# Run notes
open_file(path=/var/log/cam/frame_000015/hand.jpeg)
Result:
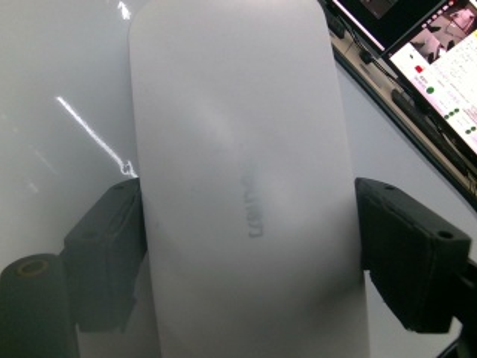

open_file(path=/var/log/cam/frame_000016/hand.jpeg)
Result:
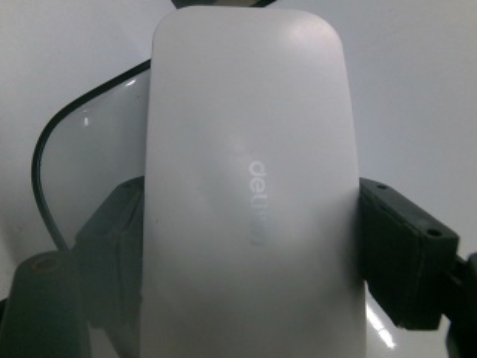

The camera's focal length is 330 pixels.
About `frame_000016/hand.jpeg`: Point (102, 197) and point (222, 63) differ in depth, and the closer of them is point (222, 63).
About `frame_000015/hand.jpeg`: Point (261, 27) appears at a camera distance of 8.9 cm.
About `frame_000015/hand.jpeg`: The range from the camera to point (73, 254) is 6.4 cm.
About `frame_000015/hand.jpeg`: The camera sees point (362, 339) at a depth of 8.8 cm.
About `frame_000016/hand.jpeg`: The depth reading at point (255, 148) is 8.3 cm.
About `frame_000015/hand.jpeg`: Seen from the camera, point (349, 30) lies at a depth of 152.0 cm.
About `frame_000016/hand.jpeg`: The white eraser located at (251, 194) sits 8.0 cm from the camera.
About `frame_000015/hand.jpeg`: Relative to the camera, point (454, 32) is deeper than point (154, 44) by 127.3 cm.
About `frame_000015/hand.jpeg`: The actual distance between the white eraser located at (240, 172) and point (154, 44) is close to 4.3 cm.
